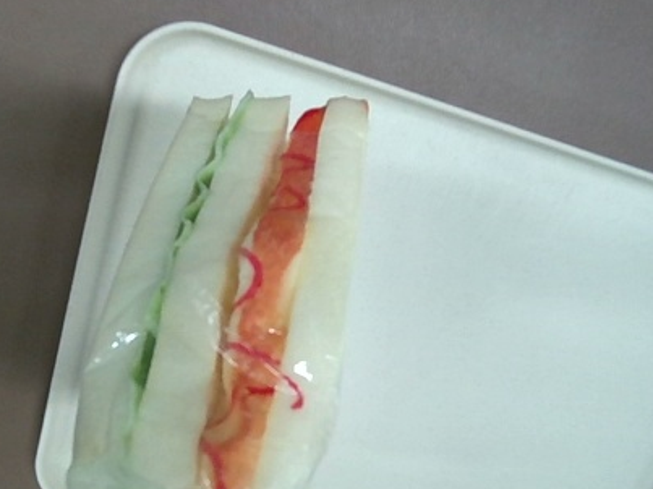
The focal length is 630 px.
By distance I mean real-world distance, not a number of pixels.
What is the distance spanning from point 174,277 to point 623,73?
0.287m

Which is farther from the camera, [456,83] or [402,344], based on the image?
[402,344]

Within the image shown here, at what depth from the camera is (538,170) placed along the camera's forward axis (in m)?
0.336

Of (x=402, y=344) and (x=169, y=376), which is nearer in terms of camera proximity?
(x=169, y=376)

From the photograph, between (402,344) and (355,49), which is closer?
(355,49)

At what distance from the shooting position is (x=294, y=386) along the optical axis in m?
0.114

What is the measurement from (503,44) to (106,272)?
0.225m

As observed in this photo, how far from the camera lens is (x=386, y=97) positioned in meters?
0.313

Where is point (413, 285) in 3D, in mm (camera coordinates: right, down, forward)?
(46, 22, 340)

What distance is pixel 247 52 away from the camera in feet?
0.972

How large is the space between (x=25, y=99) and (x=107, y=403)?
0.221 meters

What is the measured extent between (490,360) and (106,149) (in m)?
0.235

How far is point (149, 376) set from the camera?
0.113m

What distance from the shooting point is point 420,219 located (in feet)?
1.087

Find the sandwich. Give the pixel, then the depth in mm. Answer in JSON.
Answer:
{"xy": [229, 355], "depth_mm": 113}

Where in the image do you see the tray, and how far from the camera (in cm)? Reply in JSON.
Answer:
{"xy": [537, 323], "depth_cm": 35.9}

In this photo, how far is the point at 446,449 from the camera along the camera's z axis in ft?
1.218

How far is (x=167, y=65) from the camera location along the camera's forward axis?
0.291m

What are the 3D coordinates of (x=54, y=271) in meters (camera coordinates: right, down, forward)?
(-0.137, 0.013, 0.307)
